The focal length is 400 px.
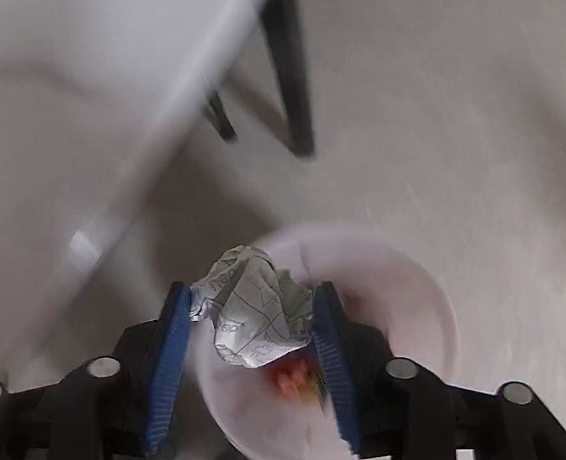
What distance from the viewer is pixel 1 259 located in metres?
0.160

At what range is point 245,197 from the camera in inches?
38.16

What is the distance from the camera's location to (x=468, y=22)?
3.544 ft

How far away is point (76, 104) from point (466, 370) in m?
0.946

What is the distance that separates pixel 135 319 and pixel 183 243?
22.4cm

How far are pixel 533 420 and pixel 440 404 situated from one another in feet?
0.072

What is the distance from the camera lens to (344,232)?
1.298ft

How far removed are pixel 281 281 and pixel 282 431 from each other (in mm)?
356

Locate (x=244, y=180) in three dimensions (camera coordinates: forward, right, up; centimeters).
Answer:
(97.9, -9.5, 12.1)

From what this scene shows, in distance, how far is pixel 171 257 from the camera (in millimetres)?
940

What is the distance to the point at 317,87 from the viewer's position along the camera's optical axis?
3.397 ft

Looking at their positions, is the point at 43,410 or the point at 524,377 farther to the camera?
the point at 524,377

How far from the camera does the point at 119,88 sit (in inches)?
7.06

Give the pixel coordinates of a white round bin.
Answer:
[405,350]

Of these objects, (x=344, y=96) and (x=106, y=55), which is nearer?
(x=106, y=55)

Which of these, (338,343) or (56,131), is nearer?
(338,343)

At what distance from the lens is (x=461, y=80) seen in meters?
1.025

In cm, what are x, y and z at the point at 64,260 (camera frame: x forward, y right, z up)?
(16.0, -9.7, -1.6)
